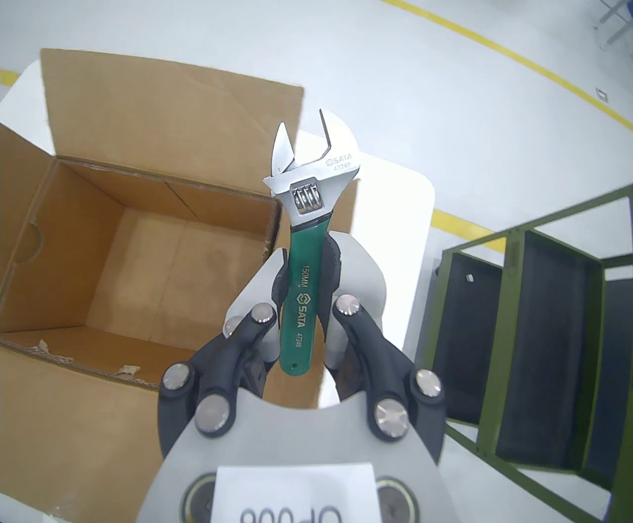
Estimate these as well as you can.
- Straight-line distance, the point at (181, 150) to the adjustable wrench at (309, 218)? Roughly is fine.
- ~24 cm
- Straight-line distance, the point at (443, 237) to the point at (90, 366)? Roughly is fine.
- ~131 cm
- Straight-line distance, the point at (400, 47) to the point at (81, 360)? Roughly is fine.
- ~202 cm
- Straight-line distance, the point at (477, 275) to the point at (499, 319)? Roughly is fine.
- ~40 cm
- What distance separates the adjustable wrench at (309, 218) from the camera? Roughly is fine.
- The camera is 12 cm from the adjustable wrench at (309, 218).
